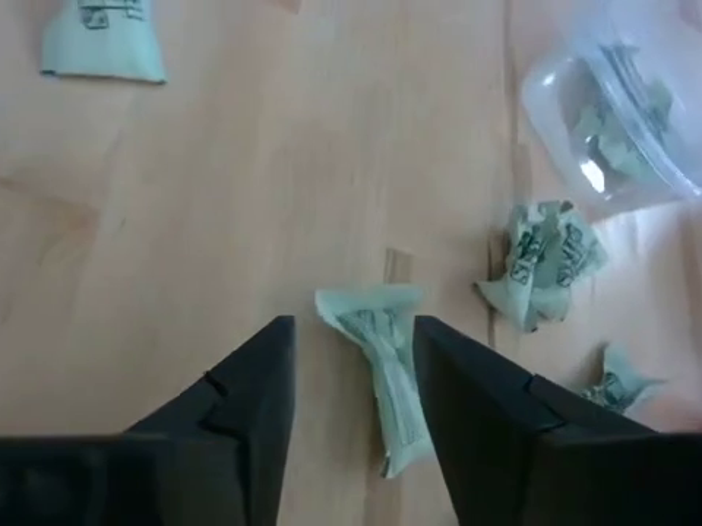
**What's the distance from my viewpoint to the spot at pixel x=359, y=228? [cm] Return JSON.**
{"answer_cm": 15.9}

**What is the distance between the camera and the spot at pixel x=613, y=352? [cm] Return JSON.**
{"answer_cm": 19.4}

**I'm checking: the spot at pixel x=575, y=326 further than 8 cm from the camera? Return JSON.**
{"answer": true}

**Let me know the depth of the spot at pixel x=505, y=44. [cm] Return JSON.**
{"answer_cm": 22.2}

